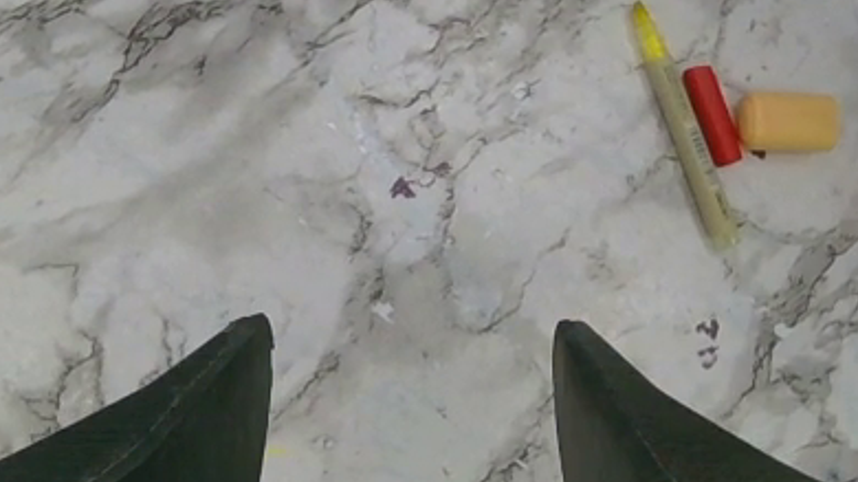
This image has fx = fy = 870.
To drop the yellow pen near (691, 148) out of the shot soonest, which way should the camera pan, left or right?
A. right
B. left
B
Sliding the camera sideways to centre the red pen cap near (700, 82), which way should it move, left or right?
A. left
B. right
B
